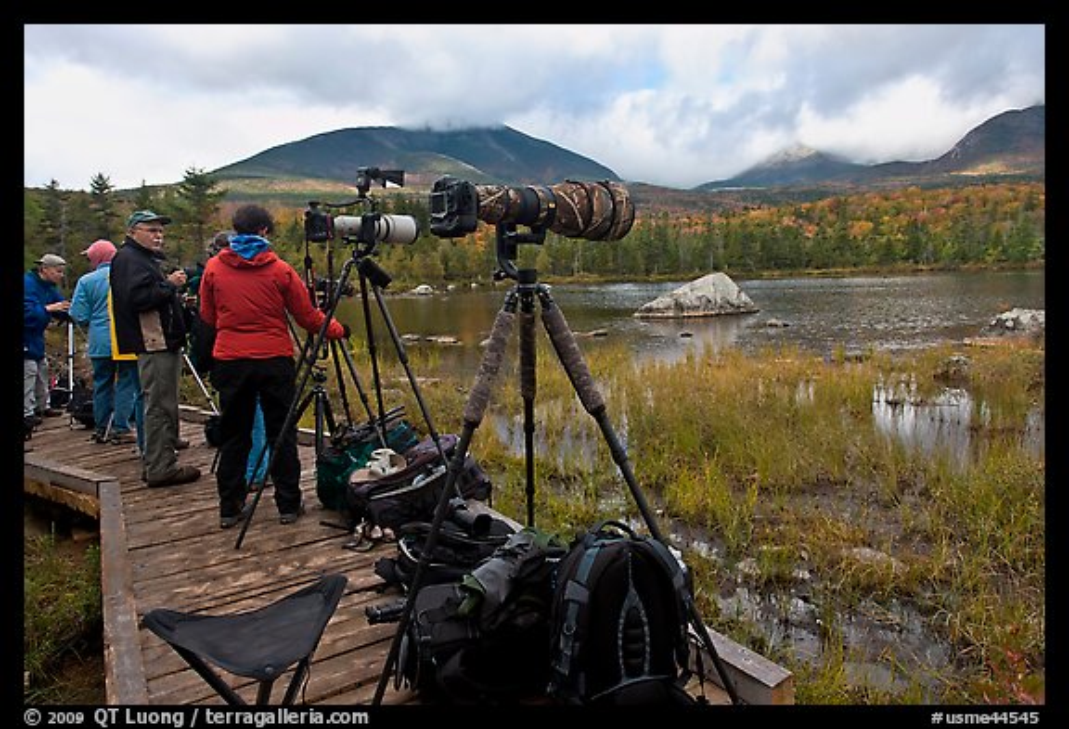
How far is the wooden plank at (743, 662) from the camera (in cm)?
237.1
